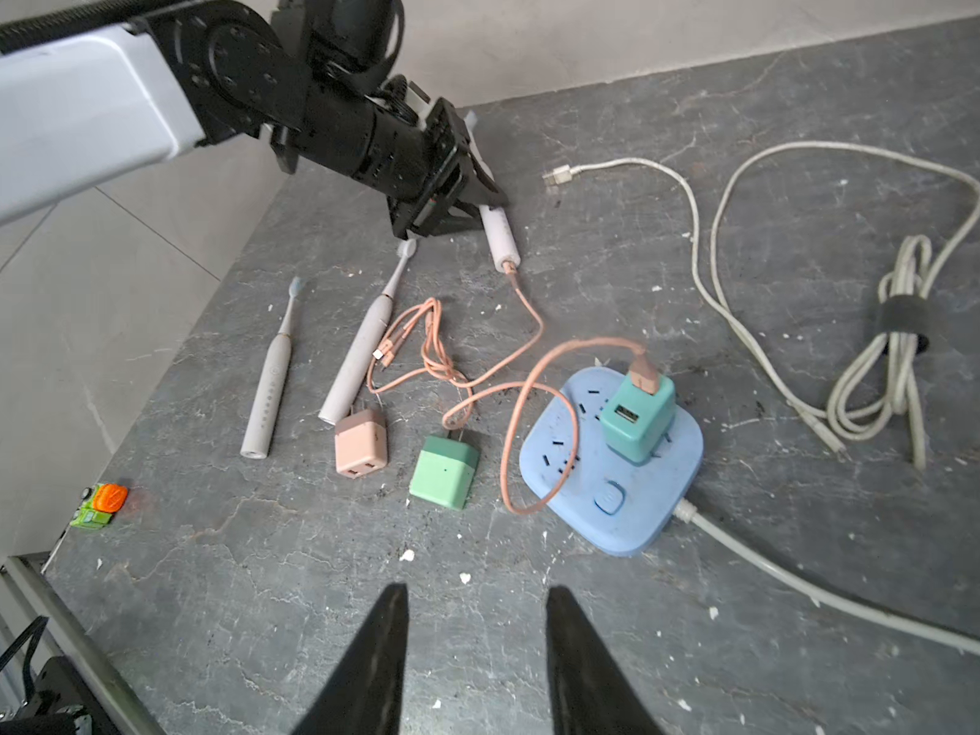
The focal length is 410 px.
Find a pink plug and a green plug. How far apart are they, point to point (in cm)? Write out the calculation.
Pink plug: pixel (361, 441), depth ≈ 34.7 cm
Green plug: pixel (445, 471), depth ≈ 30.6 cm
Difference across the image ≈ 7.5 cm
Depth difference = 34.7 - 30.6 = 4.1 cm
Distance = √(difference across the image² + depth difference²) = √(7.5² + 4.1²) = 8.5 cm
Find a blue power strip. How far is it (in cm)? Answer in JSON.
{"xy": [615, 509], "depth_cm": 24.5}
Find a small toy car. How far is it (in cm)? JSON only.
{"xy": [98, 506], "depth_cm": 46.5}
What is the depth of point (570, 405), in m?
0.28
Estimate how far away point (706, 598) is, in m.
0.24
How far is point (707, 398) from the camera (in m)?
0.28
